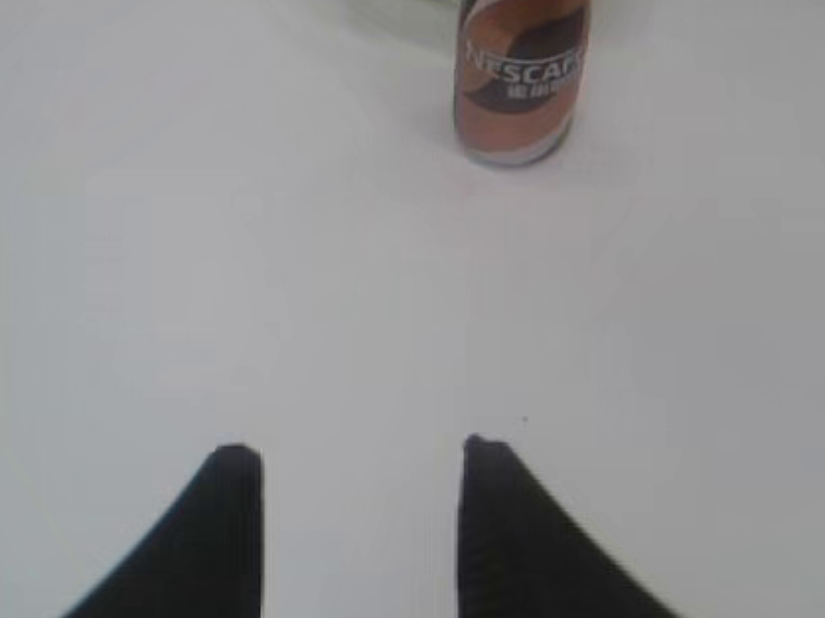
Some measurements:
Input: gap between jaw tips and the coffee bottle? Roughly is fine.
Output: Roughly 0.32 metres.
